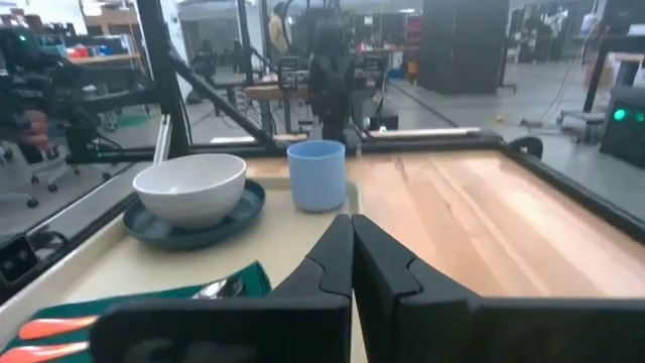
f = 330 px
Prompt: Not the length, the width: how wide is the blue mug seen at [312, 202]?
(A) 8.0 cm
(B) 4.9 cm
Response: A

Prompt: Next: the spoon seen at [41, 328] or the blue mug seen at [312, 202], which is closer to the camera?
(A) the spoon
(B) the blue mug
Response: A

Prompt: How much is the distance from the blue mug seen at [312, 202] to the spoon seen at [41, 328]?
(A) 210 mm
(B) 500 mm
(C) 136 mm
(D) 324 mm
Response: D

